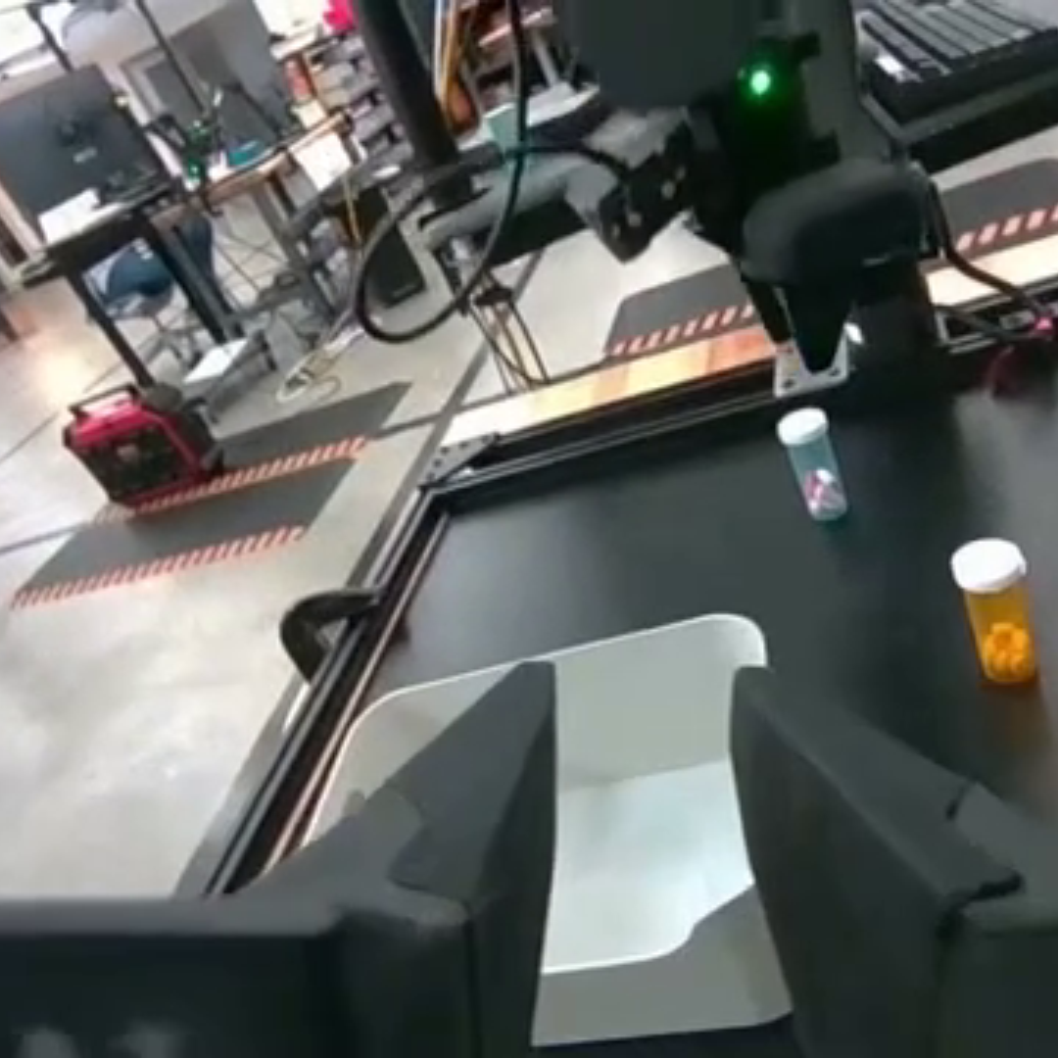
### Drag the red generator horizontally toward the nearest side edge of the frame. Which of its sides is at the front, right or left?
left

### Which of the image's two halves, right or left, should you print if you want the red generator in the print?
left

